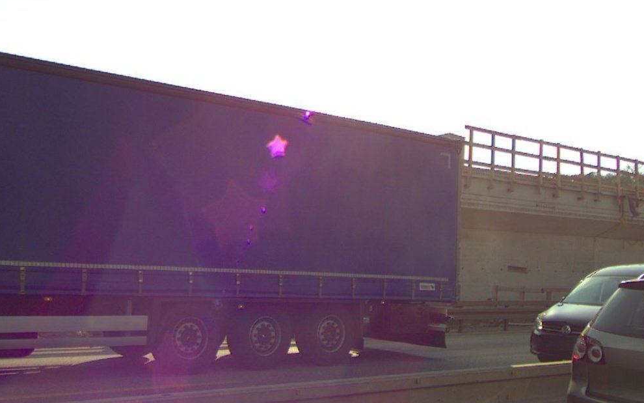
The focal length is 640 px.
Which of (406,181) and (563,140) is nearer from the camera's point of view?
(406,181)

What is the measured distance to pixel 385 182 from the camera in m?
11.5

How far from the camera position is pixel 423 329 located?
42.1 feet

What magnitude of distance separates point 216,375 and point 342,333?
9.28ft

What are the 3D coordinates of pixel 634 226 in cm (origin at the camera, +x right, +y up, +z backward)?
(1392, -122, -3128)

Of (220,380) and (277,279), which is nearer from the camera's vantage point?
(220,380)

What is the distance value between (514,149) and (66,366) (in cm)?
2025

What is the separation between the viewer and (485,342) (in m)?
14.6

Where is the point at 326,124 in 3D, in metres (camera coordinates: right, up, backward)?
(0.05, 1.19, -10.72)

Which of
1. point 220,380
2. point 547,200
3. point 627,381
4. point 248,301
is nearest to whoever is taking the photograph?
point 627,381

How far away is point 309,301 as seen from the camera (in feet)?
36.1

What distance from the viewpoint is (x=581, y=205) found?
27782 mm

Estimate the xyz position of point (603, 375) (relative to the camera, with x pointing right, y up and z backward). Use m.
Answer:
(1.84, -1.11, -4.44)

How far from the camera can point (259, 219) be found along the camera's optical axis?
977cm

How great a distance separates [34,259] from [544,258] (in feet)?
78.9

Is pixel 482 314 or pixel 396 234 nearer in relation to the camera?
pixel 396 234

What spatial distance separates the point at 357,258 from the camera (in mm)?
11066

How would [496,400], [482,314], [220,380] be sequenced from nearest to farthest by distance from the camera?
[496,400]
[220,380]
[482,314]

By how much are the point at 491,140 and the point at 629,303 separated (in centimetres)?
2039

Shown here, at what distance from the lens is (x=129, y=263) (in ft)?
27.7

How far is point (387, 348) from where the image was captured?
12.6 m

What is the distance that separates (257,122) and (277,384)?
12.9 ft

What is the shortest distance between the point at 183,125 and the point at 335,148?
2801 millimetres
